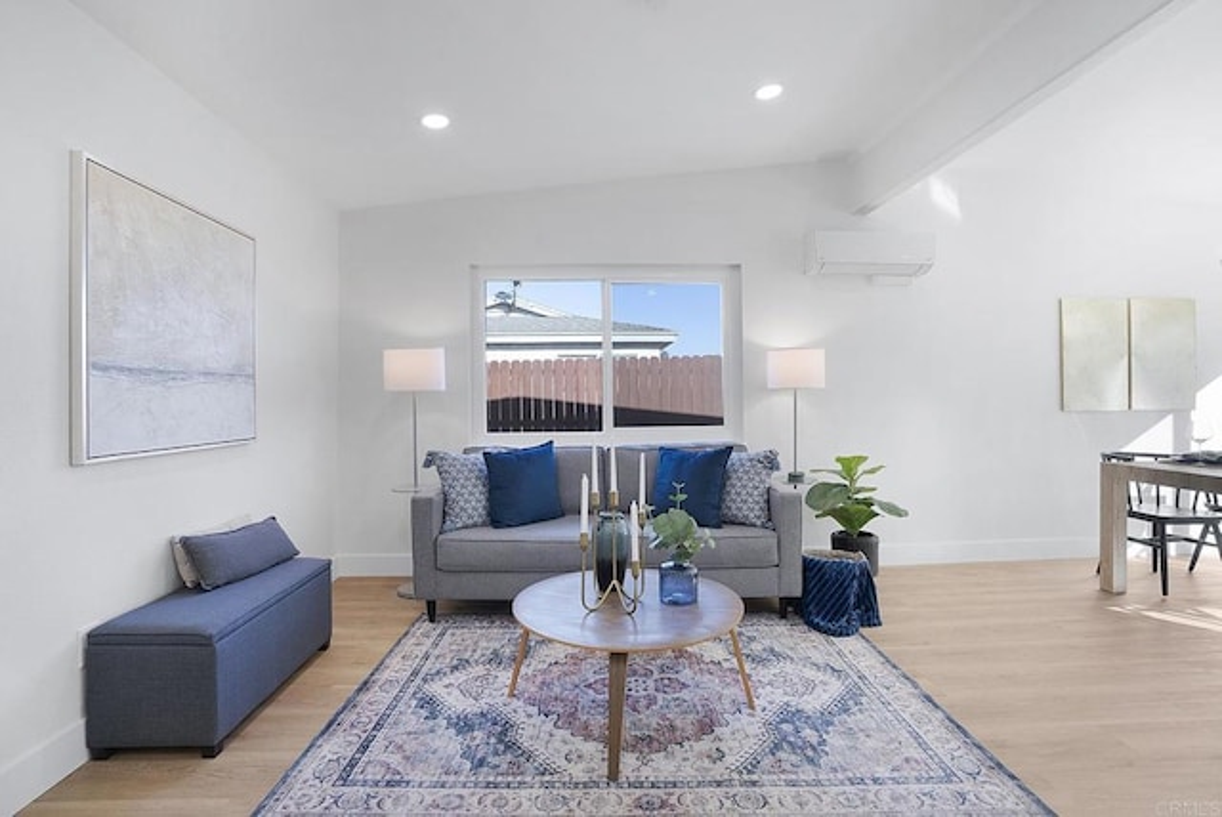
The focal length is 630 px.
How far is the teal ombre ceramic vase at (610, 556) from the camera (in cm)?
243.8
